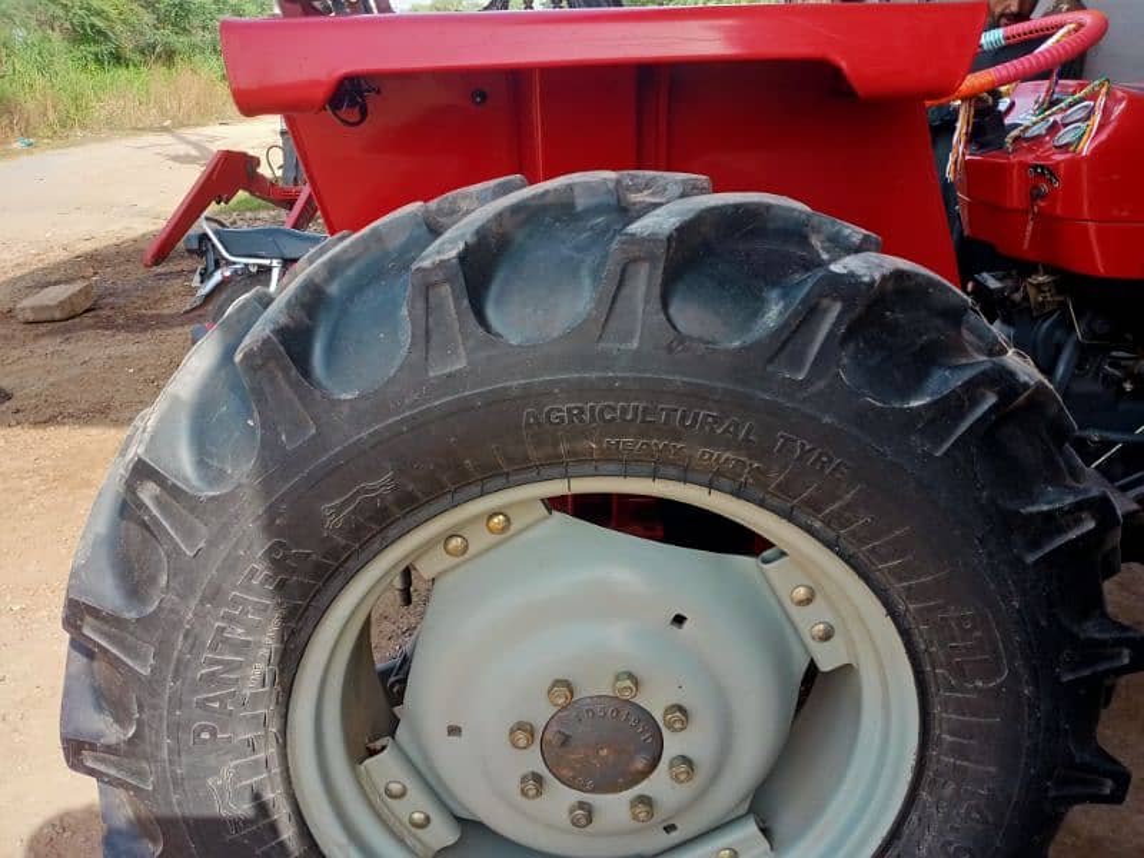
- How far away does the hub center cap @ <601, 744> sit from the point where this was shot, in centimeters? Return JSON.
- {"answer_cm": 152.8}
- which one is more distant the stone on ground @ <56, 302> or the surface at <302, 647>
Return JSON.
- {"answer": "stone on ground @ <56, 302>"}
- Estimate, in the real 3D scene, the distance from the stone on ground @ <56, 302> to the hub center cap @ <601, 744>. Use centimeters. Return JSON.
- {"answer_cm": 407.3}
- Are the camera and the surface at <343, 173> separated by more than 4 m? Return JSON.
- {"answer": false}
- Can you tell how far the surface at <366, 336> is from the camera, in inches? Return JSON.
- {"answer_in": 54.9}
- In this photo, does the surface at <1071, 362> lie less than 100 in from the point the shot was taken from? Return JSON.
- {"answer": true}
